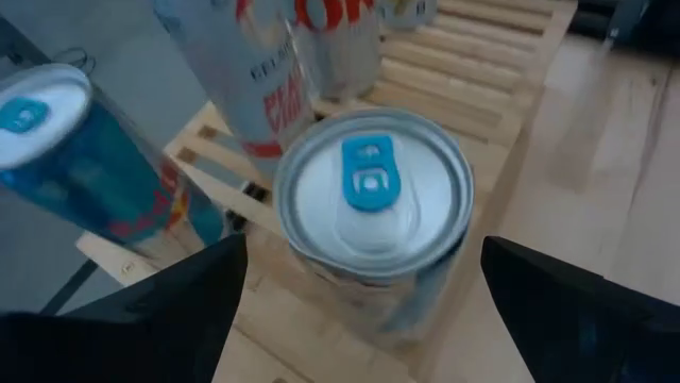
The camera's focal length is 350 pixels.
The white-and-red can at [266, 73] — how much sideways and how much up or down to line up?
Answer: 5.0 cm left, 5.3 cm up
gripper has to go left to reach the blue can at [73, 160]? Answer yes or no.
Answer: yes
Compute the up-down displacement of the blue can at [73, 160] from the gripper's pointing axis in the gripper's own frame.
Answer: 2.4 cm up
